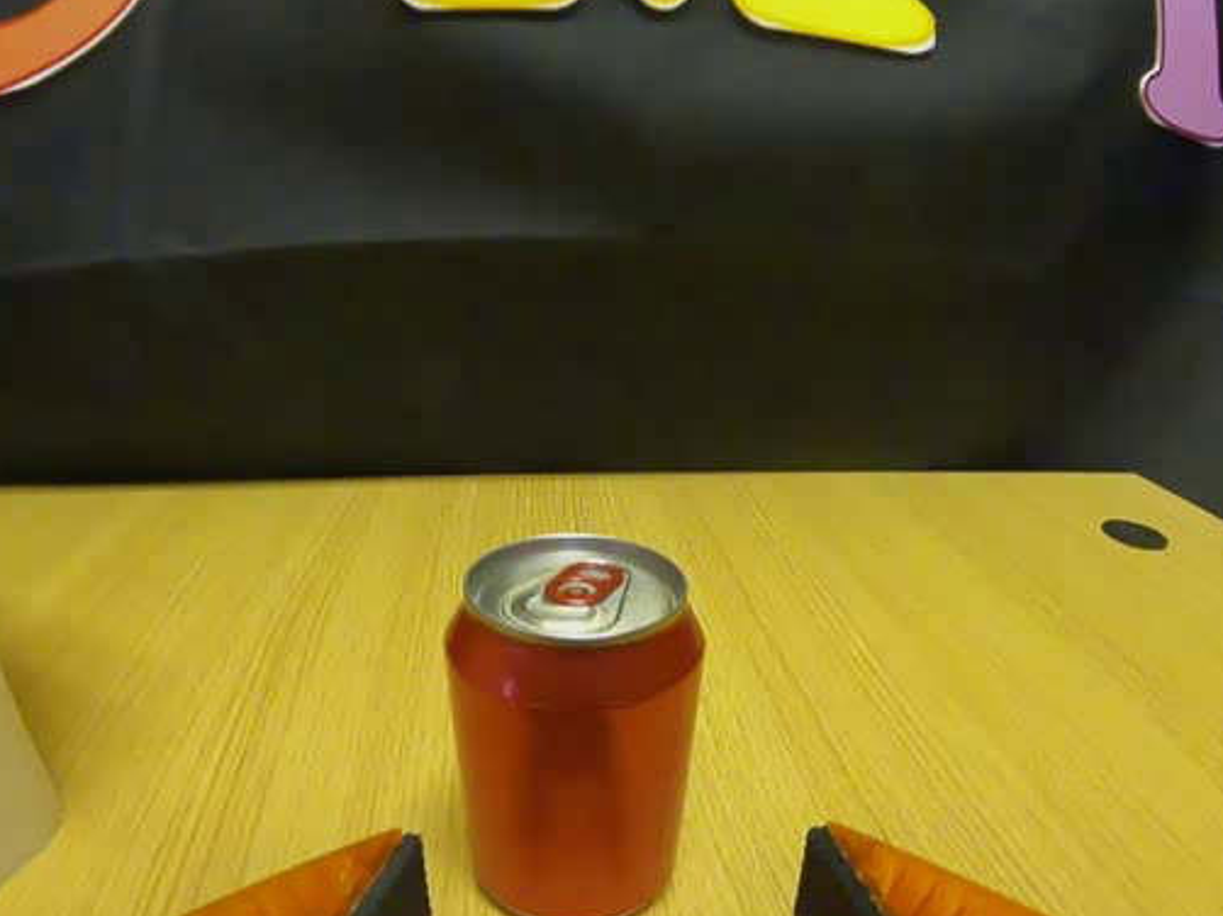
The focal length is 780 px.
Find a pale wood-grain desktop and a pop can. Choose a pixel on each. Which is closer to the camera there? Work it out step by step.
Pale wood-grain desktop: pixel (1026, 712), depth ≈ 29.5 cm
Pop can: pixel (576, 761), depth ≈ 16.3 cm
Comparison: 16.3 < 29.5
Answer: pop can
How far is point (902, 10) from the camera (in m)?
0.372
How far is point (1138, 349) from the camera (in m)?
0.536
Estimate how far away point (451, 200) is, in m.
0.411
